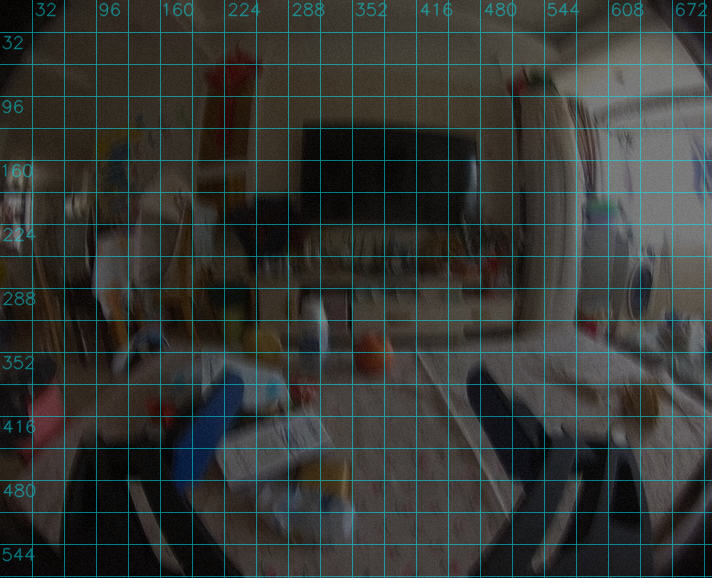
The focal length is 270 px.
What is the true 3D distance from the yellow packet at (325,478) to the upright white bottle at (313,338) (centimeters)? about 27 cm
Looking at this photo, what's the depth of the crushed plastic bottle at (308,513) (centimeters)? about 19 cm
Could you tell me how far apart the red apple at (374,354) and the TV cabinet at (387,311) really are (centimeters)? about 110 cm
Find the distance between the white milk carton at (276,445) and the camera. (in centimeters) about 25 cm
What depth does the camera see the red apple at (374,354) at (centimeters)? about 49 cm
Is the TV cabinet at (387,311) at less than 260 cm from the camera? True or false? true
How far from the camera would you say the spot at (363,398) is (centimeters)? about 42 cm
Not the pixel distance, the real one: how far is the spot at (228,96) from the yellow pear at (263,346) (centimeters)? about 207 cm
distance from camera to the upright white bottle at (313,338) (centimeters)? about 48 cm
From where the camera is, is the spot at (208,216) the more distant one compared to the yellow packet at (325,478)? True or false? true
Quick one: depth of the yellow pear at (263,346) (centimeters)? about 50 cm
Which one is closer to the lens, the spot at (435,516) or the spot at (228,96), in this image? the spot at (435,516)
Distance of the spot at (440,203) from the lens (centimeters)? about 173 cm
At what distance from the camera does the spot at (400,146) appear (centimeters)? about 163 cm
